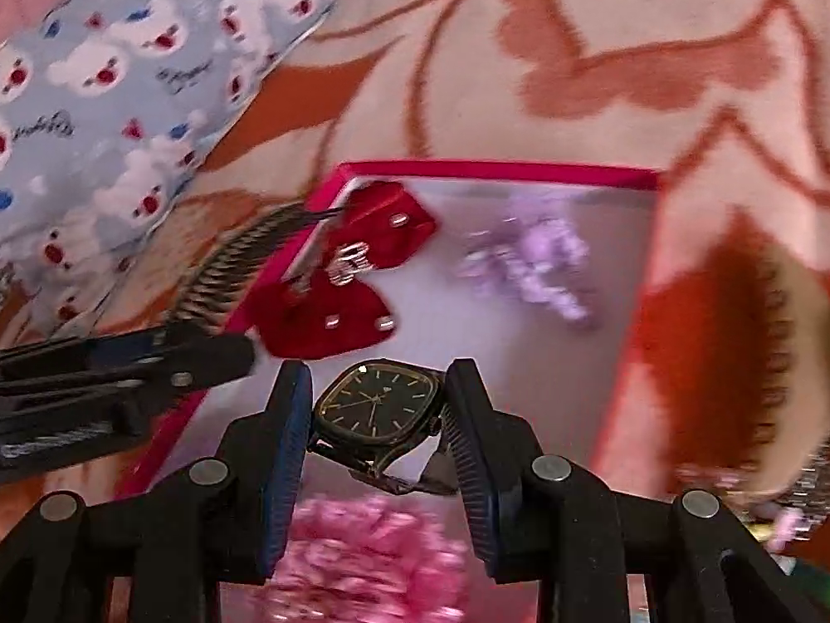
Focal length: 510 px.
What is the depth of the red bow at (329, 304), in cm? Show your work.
Real size ≈ 12.3 cm
Edge pixels: (277, 356), (426, 210)
Apparent size = √((426 - 277)² + (356 - 210)²) = 209 px
Distance = focal length × real size / apparent size = 510 × 12.3 / 209 = 30.0 cm
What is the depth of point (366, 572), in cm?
14.7
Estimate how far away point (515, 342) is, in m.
0.23
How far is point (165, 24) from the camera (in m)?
0.43
